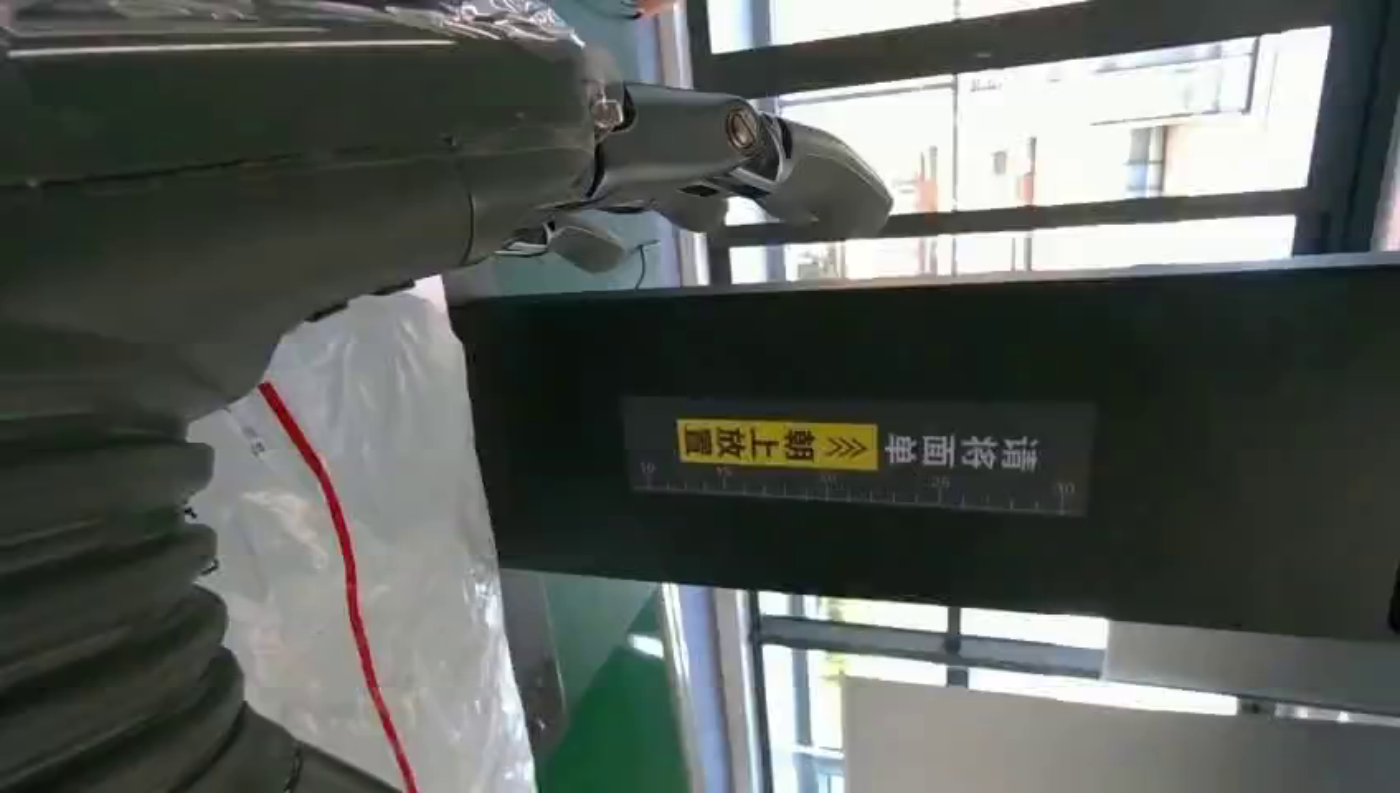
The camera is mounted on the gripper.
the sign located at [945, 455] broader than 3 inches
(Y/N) N
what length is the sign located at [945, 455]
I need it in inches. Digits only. 6.9
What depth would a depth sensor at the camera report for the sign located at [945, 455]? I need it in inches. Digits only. 10.1
